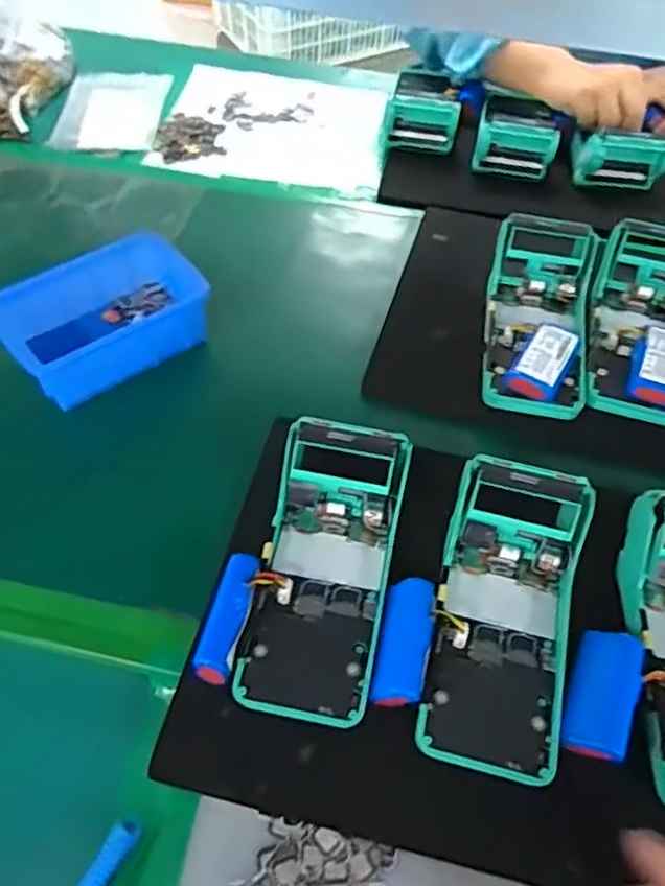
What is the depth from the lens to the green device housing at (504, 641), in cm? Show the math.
Edge pixels: (532, 465), (481, 773)
True span across the line of sight ≈ 18.1 cm
Apparent span = √((532 - 481)² + (773 - 465)²) = 312 px
Focal length ≈ 670 px
Distance from the camera = focal length × true span / apparent span = 670 × 18.1 / 312 = 38.9 cm
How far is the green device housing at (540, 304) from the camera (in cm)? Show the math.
Edge pixels: (548, 218), (528, 415)
True span across the line of sight ≈ 15.5 cm
Apparent span = √((548 - 528)² + (415 - 218)²) = 198 px
Distance from the camera = focal length × true span / apparent span = 670 × 15.5 / 198 = 52.4 cm
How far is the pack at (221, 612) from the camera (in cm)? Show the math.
Edge pixels: (246, 554), (206, 683)
True span across the line of sight ≈ 7.6 cm
Apparent span = √((246 - 206)² + (683 - 554)²) = 135 px
Distance from the camera = focal length × true span / apparent span = 670 × 7.6 / 135 = 37.7 cm
